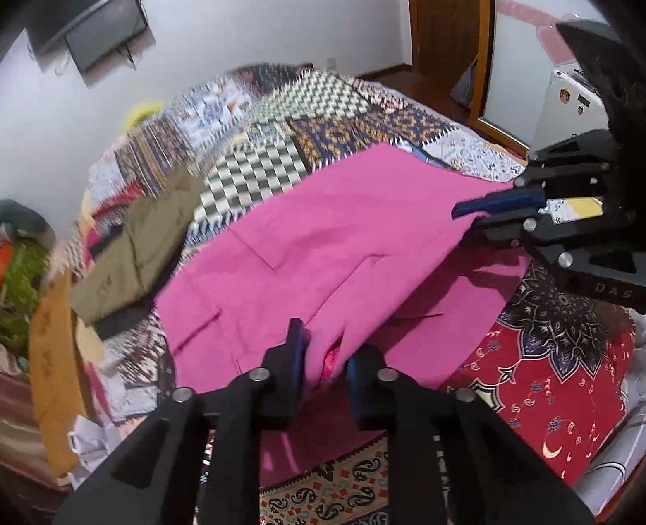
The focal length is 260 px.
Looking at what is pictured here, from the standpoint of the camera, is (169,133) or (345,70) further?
(345,70)

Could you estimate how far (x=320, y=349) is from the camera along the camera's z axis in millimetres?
103

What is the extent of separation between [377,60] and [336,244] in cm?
224.8

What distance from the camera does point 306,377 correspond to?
0.094 metres

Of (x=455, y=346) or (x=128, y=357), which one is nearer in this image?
(x=455, y=346)

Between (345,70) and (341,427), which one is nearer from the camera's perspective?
(341,427)

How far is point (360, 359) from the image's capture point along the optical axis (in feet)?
0.296

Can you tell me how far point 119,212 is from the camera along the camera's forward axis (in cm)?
43.6

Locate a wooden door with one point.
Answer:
(441,33)

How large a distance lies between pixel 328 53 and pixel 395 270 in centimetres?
191.0

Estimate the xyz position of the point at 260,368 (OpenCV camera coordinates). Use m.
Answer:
(-0.021, 0.036, 0.081)

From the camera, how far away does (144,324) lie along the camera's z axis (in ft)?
1.018

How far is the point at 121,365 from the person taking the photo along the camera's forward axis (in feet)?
0.830

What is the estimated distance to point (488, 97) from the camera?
36.32 inches

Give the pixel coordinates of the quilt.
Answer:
[561, 360]

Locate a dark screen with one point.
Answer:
[104,33]

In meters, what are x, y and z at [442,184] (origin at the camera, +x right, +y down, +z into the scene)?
(0.117, -0.076, 0.221)

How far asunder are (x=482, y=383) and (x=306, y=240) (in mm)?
145

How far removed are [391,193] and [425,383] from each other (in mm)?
162

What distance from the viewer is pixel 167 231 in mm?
330
